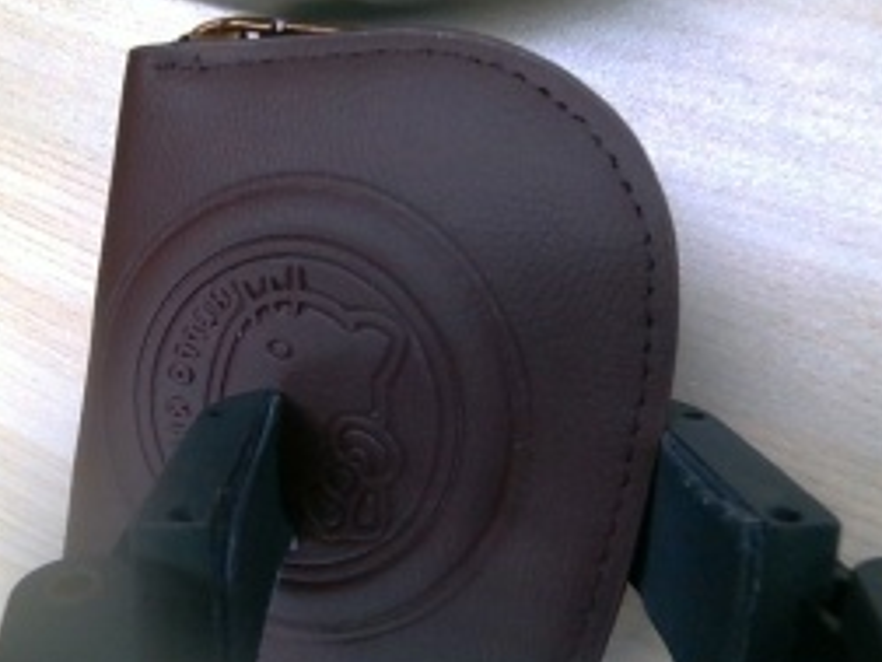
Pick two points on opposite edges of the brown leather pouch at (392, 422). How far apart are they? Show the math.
Physical size ≈ 8.0 cm
Edges: (89, 384), (652, 455)
Size in pixels = sqrt((652 - 89)^2 + (455 - 384)^2) = 567 px
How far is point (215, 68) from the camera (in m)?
0.102
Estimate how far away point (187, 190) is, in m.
0.105
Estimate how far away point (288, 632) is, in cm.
10.7
